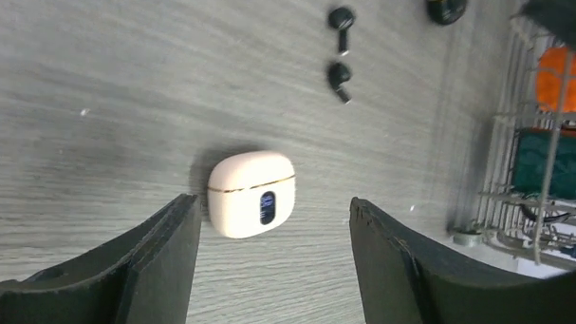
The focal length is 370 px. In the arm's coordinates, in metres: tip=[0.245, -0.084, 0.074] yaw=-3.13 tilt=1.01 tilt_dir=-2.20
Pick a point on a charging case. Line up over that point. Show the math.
Charging case: at (251, 184)
Spot straight below the gripper: (204, 183)
Offset right in the image ≈ 0.020 m
Offset up in the image ≈ -0.002 m
Image right, in the arm's axes = (cos(yaw), sin(yaw)) = (cos(-3.13), sin(-3.13)) = (-1.000, -0.012)
Image up, in the arm's axes = (-sin(yaw), cos(yaw)) = (0.012, -1.000)
Move = offset right × image right + offset up × image up = 0.020 × (-1.000, -0.012) + (-0.002) × (0.012, -1.000) = (-0.020, 0.002) m
Target = tip + move = (0.245, -0.084) + (-0.020, 0.002) = (0.225, -0.082) m
Length of the move = √((-0.020)² + 0.002²) = 0.02010 m
Lined up before moving (within 0.02 m)? 0.02010 ≥ 0.02, so no
